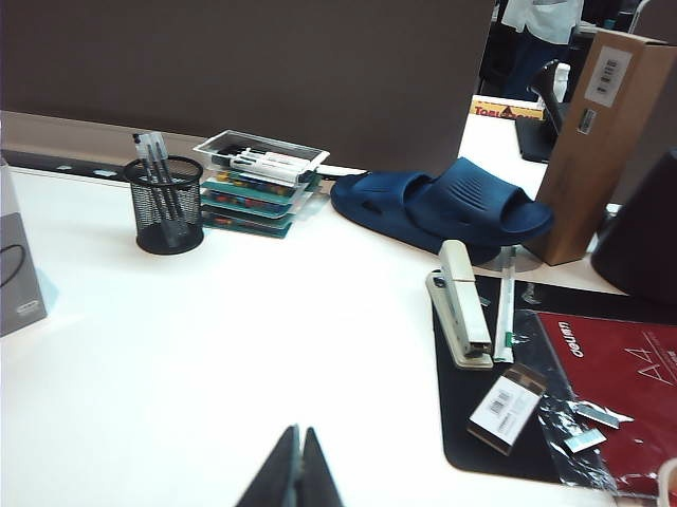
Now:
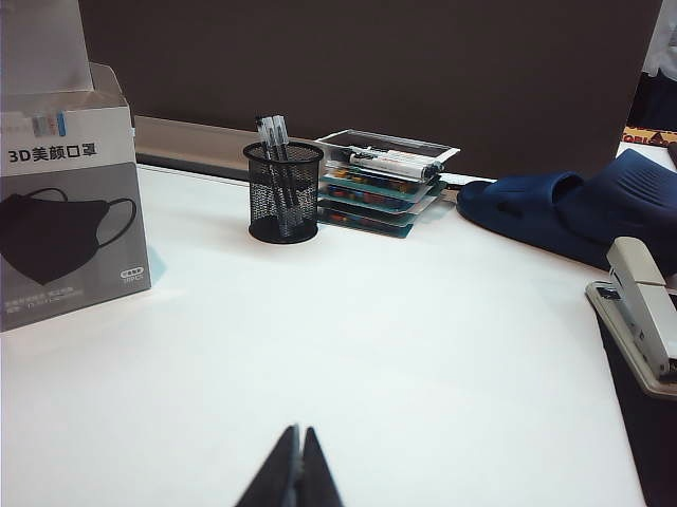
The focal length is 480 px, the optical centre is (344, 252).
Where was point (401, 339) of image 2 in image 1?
[278, 342]
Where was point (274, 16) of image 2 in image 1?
[142, 13]
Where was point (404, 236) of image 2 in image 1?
[283, 236]
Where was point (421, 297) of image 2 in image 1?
[296, 299]
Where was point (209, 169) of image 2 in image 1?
[89, 168]
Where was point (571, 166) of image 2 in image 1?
[426, 158]
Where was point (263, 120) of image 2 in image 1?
[141, 138]
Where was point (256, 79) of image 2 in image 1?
[129, 74]
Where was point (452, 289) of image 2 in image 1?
[322, 289]
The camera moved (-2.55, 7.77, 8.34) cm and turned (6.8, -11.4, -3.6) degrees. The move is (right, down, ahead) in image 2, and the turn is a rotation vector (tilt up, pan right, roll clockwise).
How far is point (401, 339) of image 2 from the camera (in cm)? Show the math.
In image 1: (278, 342)
Lens distortion: small
Without the rotation = (278, 342) rotated by (-6.8, 11.4, 3.6) degrees = (366, 400)
Parallax in y = 400 - 339 = 61 px
Pixels from centre = 400 - 252 = 148 px
Depth = (focal length * move down - pixels from centre * move ahead) / parallax = (480 * 7.77 - 148 * 8.34) / 61 = (3729.6 - 1234.32) / 61 = 2495.28 / 61 = 40.9 cm
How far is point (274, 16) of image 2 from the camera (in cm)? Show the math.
In image 1: (142, 13)
Lens distortion: small
Without the rotation = (142, 13) rotated by (-6.8, 11.4, 3.6) degrees = (266, 83)
Parallax in y = 83 - 16 = 67 px
Pixels from centre = 83 - 252 = -169 px
Depth = (focal length * move down - pixels from centre * move ahead) / parallax = (480 * 7.77 - (-169) * 8.34) / 67 = (3729.6 - (-1409.46)) / 67 = 5139.06 / 67 = 76.7 cm
